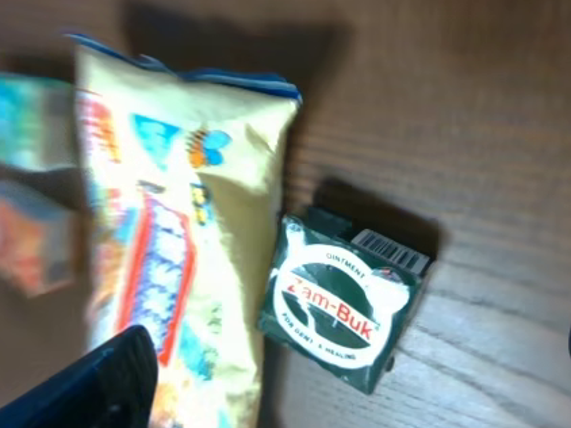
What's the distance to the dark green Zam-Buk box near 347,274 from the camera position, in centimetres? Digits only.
18.0

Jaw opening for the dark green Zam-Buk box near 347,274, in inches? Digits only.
2.4

